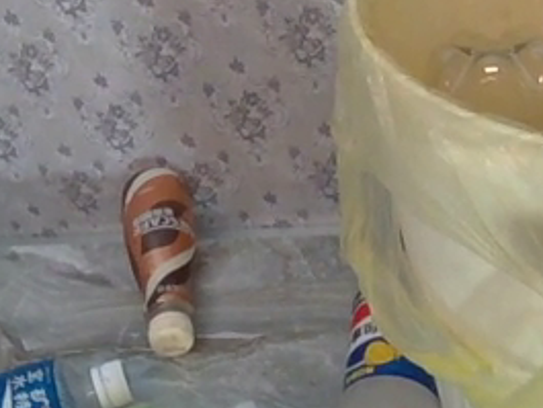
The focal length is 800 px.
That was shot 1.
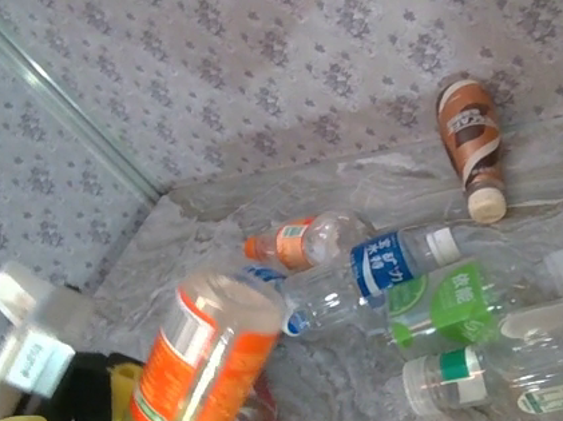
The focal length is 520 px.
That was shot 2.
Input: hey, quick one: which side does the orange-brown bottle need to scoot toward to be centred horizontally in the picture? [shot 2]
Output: Left.
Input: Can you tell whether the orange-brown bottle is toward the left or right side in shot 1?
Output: Left.
